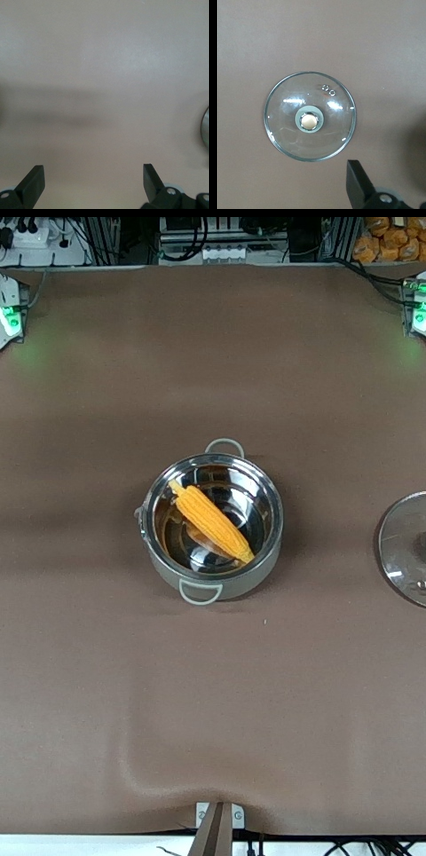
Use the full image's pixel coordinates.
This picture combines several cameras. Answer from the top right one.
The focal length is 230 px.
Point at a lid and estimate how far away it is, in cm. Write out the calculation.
Pixel: (310, 116)
Edges: (264, 116), (355, 116)
Span in the image = 355 - 264 = 91 px
Physical span ~ 24.0 cm
Depth = focal length * physical span / span in the image = 230 * 24.0 / 91 = 60.7 cm
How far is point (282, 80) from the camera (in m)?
0.601
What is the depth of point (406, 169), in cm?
60.3
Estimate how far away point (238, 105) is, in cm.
61.8
